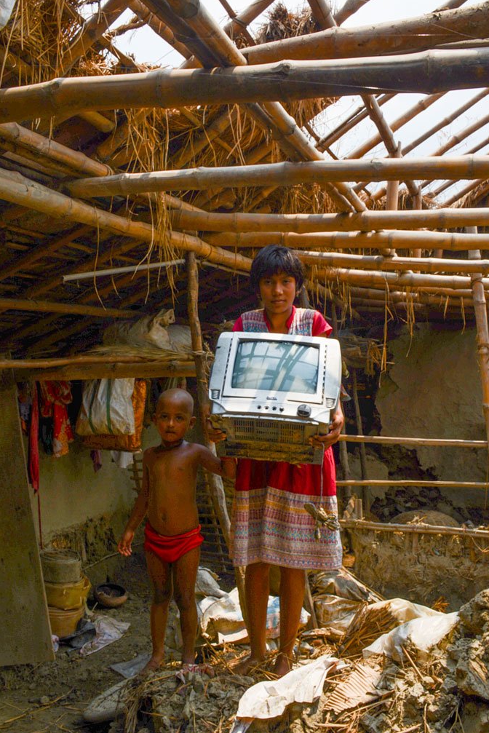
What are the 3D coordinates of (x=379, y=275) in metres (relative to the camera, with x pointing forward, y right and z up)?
(4.59, 1.03, 0.69)

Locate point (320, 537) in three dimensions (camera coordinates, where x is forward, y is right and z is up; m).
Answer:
(2.57, 0.33, -0.74)

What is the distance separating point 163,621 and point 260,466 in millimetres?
1101

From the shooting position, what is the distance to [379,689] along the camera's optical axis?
7.52 feet

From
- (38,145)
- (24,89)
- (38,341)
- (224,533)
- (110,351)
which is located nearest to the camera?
(24,89)

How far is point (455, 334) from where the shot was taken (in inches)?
296

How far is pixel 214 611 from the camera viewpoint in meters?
3.57

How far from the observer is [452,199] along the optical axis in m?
6.60

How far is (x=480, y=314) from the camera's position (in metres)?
4.82

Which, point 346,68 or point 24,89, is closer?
point 346,68

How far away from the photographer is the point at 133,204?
3.47 m

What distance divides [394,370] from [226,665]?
17.9 ft

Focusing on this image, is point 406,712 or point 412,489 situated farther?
point 412,489

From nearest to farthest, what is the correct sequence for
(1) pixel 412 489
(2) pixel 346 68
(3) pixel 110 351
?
1. (2) pixel 346 68
2. (3) pixel 110 351
3. (1) pixel 412 489

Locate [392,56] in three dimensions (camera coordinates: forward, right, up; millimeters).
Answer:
(1629, 400, 838)

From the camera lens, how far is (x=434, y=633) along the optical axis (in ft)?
8.00

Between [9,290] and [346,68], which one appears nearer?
[346,68]

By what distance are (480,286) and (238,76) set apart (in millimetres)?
3481

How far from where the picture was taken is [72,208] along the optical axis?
2.92 m

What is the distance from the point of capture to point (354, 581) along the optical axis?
14.0ft

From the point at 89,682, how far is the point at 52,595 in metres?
0.95

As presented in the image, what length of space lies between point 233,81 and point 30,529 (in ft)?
12.0

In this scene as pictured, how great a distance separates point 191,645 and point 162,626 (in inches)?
7.8
